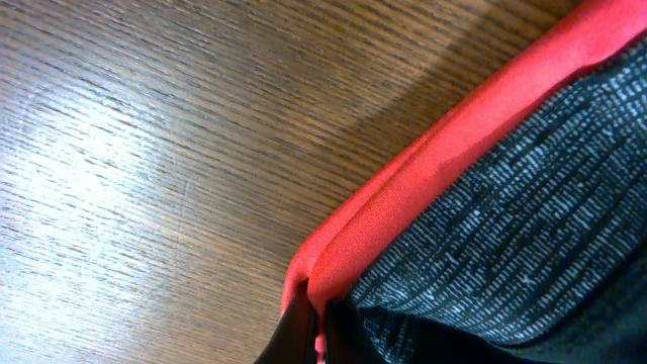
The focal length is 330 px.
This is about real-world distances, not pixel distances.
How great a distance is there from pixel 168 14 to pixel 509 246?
9.4 centimetres

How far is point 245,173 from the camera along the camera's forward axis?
85 mm

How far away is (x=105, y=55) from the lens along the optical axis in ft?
0.242

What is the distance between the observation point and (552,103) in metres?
0.066

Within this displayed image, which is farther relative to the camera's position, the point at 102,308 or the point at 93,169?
the point at 102,308

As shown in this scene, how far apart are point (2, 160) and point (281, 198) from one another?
0.079 metres

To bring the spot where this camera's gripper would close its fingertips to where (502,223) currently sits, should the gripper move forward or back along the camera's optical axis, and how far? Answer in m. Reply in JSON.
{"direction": "back", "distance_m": 0.017}

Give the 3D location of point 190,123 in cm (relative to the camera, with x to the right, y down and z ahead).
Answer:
(-3.3, -1.4, 8.0)

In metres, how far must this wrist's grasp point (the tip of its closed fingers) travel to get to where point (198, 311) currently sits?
0.047

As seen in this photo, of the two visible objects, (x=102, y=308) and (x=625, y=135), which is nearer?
(x=625, y=135)

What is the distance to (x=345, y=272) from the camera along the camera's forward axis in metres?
0.083

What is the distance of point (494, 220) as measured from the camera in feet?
0.254

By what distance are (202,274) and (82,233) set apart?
0.039 m

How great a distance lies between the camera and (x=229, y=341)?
118 millimetres

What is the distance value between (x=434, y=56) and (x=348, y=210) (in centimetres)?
4.0

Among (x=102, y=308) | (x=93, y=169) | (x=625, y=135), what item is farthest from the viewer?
(x=102, y=308)

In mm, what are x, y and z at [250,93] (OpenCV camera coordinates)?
(-17, -20, 75)

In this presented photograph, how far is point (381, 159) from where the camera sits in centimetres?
7.9

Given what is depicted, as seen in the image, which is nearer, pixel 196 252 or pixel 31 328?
pixel 196 252

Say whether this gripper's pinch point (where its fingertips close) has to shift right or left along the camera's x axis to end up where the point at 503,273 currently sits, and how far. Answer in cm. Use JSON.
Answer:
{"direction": "right", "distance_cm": 4.6}

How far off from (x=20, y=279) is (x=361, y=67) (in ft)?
0.443

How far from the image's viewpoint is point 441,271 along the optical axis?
0.270 feet

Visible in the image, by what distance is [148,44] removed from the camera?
72 mm

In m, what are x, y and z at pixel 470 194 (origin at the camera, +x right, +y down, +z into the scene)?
(0.034, 0.003, 0.076)

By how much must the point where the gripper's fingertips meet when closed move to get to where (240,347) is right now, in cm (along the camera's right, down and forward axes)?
(-3.0, 2.7, 2.4)

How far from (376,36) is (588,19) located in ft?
0.128

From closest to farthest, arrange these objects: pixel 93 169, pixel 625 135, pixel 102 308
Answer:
pixel 625 135 → pixel 93 169 → pixel 102 308
